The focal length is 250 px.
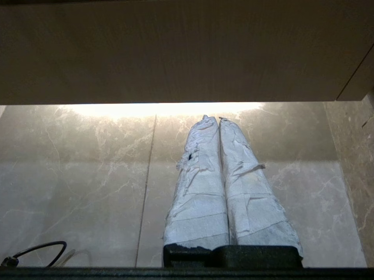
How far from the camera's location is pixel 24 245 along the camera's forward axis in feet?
2.361

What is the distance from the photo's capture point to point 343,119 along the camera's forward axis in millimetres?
709

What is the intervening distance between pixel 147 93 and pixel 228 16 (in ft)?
0.839

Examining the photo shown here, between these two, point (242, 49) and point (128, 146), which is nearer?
point (242, 49)

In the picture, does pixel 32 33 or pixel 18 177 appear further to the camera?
pixel 18 177

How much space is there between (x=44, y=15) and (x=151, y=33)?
162 mm

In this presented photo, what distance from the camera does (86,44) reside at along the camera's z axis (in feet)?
1.462

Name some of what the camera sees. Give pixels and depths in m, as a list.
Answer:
- drawer (160, 50): 0.458 m

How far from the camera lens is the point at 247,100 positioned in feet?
1.956

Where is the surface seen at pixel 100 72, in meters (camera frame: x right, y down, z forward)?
(-0.173, -0.137, 0.510)

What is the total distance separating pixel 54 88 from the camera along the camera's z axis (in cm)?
55.7

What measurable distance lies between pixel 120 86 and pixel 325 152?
629 millimetres

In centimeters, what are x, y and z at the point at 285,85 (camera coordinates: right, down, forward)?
(21.6, -12.0, 54.4)

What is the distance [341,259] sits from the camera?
2.020 ft

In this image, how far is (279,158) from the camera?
765mm

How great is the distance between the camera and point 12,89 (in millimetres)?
558

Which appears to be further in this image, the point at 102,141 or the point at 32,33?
the point at 102,141

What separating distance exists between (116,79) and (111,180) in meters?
0.372
